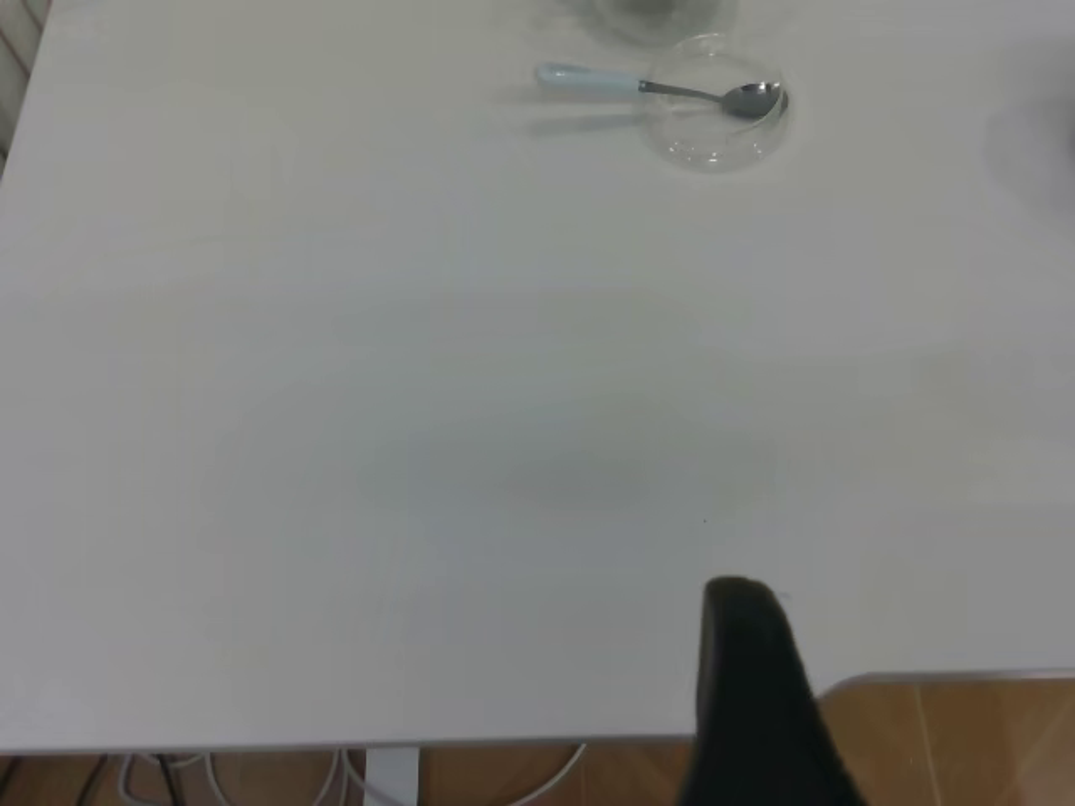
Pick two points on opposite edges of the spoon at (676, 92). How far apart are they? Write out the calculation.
Actual size ~ 13.6 cm
Endpoints: (537, 80), (778, 102)
Apparent size = sqrt((778 - 537)**2 + (102 - 80)**2) = 242 px
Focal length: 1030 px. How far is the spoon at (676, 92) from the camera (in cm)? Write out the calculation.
Depth = focal length * actual size / apparent size = 1030 * 13.6 / 242 = 57.9 cm
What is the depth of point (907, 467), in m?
0.483
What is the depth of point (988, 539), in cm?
46.6
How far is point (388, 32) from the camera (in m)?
0.612
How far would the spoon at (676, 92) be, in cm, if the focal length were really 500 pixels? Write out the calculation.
Depth = focal length * actual size / apparent size = 500 * 13.6 / 242 = 28.1 cm
